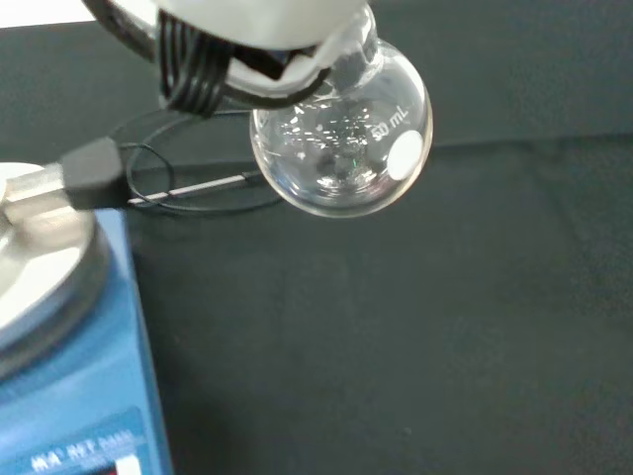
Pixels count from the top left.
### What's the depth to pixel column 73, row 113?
~57.7 centimetres

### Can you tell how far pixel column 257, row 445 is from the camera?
~31.8 centimetres

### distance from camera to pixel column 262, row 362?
~35.7 centimetres

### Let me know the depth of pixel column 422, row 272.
~40.6 centimetres

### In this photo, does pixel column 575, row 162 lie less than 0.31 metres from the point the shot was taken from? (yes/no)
No

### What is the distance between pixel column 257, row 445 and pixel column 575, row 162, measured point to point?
~33.9 centimetres

